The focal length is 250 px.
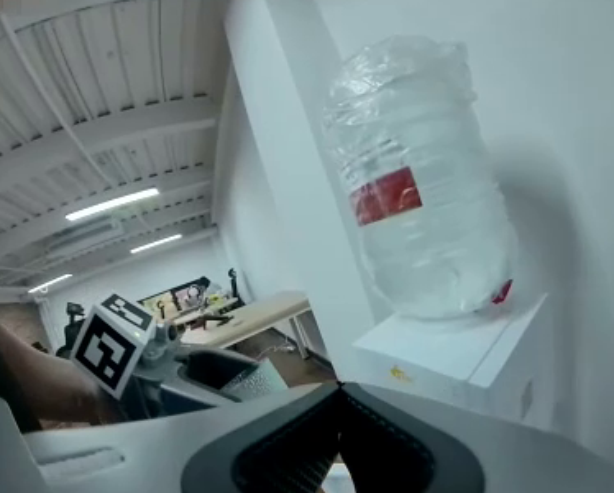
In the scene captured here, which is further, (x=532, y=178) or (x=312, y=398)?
(x=532, y=178)

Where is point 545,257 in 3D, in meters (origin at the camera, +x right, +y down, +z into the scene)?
(0.500, 0.014, 0.384)

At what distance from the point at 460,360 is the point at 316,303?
2.866 ft

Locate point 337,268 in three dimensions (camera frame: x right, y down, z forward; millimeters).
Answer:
(103, 76, 848)

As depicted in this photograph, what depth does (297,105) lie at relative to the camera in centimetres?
79.5

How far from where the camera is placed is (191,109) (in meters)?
2.58

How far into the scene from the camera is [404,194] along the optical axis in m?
0.33

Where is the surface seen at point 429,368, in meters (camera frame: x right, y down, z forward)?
(0.166, 0.170, 0.293)

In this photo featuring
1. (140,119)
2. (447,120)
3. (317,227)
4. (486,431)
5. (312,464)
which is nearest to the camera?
(486,431)

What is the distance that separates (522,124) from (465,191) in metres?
0.29

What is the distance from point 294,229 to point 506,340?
3.018 ft

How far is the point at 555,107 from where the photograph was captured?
0.30 meters

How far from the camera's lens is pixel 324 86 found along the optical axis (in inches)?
31.97

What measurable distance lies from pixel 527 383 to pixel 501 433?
15.72 inches

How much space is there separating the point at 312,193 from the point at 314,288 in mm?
434

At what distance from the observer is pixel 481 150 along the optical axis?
0.988ft

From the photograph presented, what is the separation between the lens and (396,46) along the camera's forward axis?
11.71 inches

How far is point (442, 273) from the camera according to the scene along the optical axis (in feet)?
1.07

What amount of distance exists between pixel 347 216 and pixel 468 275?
1.554ft

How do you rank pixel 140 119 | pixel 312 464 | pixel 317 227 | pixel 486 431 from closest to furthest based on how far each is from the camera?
1. pixel 486 431
2. pixel 312 464
3. pixel 317 227
4. pixel 140 119

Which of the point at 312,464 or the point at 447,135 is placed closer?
the point at 312,464

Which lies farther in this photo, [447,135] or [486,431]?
[447,135]

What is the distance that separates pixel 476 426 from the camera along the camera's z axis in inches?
2.17
